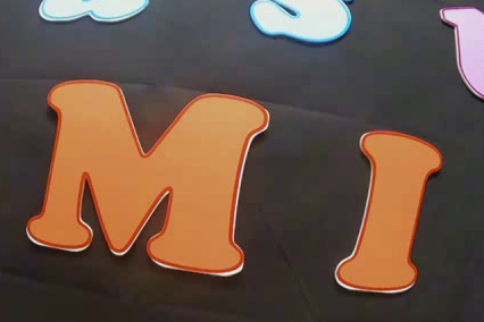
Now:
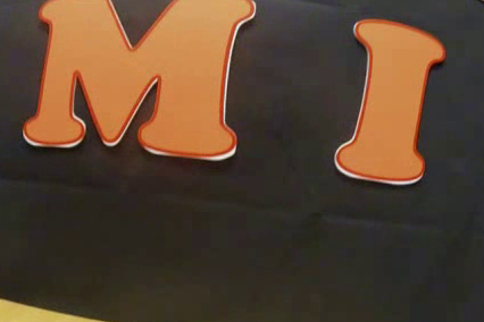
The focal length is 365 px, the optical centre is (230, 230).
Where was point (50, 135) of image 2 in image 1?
[55, 237]
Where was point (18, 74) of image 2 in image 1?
[23, 163]
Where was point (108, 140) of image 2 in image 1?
[116, 249]
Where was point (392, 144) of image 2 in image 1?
[389, 257]
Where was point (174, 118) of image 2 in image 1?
[183, 233]
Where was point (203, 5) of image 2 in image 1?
[218, 112]
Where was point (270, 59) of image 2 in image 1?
[280, 172]
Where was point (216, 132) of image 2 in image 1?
[225, 249]
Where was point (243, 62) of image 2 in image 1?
[254, 177]
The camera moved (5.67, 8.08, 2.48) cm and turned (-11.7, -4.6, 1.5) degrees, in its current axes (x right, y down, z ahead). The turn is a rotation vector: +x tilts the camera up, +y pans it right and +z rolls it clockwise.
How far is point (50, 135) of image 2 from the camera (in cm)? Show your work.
Same point in image 1: (55, 237)
Lens distortion: too large to triangulate
Depth ~ 53.0 cm
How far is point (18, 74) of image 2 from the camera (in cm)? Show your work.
Same point in image 1: (23, 163)
Lens distortion: too large to triangulate
Depth ~ 49.8 cm
